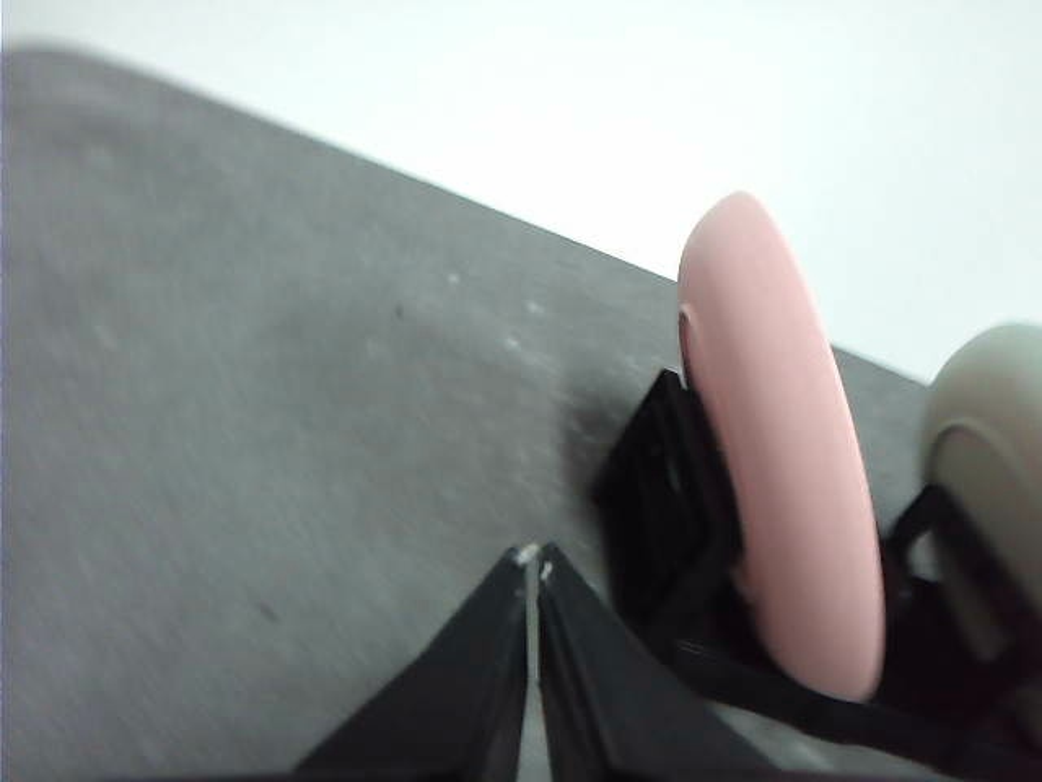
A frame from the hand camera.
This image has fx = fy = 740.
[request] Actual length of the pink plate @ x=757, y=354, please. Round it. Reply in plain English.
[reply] End to end, the pink plate @ x=757, y=354 spans about 18 centimeters.
